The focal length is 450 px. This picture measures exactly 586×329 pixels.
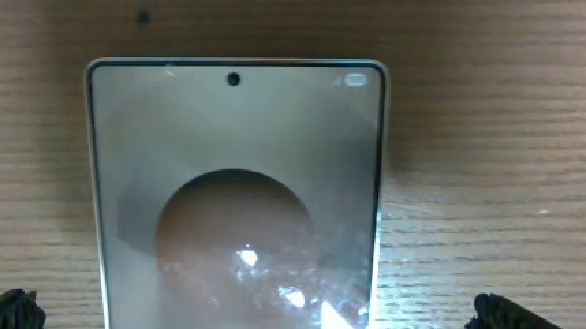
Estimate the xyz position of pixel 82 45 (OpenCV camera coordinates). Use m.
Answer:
(-0.057, -0.032, 0.116)

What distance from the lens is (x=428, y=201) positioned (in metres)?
0.131

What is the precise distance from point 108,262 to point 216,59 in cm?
6.4

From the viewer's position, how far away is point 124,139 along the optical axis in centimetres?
11.3

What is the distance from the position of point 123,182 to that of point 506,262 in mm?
113

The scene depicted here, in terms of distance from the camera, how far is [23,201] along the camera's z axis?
0.411 ft

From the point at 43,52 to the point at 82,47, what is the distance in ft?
0.037

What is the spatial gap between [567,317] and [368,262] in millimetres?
69

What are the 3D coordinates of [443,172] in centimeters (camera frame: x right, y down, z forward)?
(4.2, 0.2, 12.9)

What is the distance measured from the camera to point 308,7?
0.117 m

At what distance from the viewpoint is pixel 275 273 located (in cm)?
12.3

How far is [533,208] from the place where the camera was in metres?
0.132

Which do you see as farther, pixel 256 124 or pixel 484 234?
pixel 484 234

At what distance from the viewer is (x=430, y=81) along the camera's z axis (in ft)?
0.403

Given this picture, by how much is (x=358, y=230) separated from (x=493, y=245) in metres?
0.044

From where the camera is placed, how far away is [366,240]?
0.122 m

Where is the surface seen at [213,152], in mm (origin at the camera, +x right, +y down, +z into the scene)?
(-21, -3, 115)

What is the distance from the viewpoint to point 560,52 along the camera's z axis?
122 mm

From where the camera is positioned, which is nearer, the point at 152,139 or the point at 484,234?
the point at 152,139
